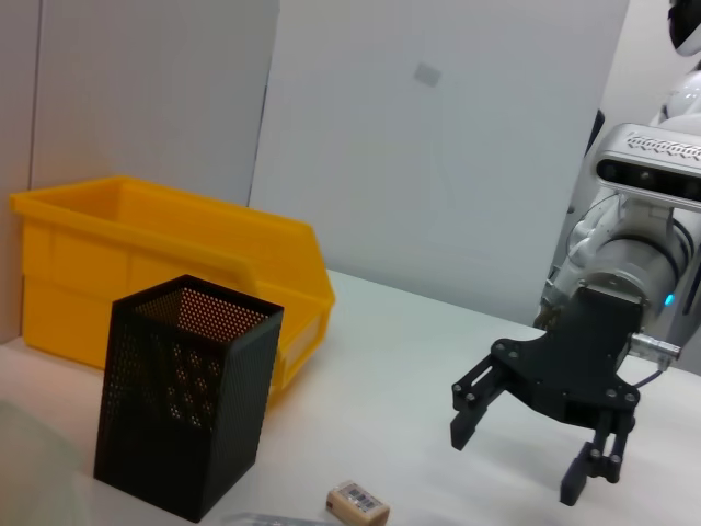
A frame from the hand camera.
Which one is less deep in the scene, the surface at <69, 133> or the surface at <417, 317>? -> surface at <69, 133>
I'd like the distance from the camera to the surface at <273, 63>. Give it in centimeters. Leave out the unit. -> 84.9
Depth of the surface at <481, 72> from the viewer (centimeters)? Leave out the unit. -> 79.2
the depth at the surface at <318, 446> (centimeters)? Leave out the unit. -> 46.6
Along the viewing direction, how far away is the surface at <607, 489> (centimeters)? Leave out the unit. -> 48.9
